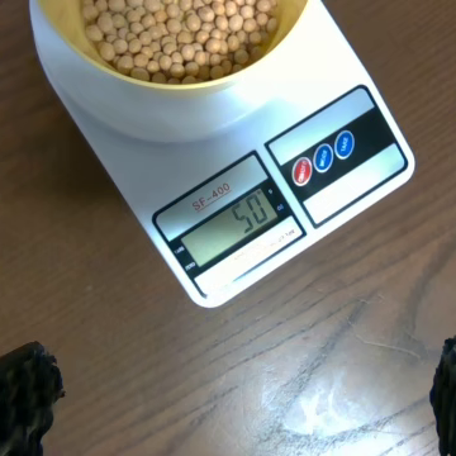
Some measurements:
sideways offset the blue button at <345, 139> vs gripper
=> 5.4 centimeters right
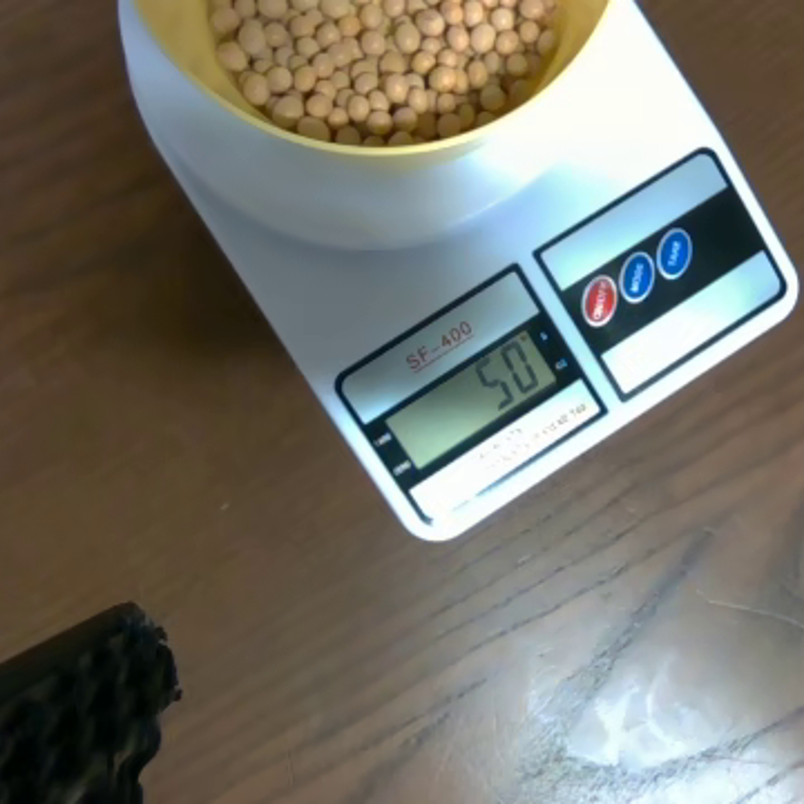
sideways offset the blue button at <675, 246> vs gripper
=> 5.4 centimeters right
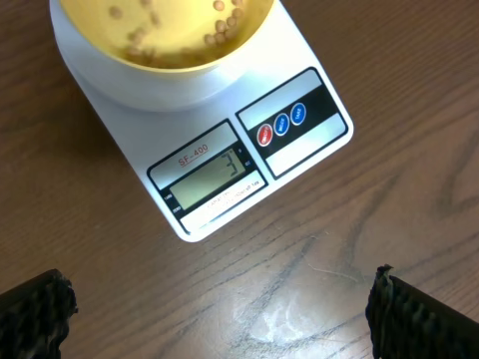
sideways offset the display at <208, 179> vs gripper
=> 1.0 centimeters left
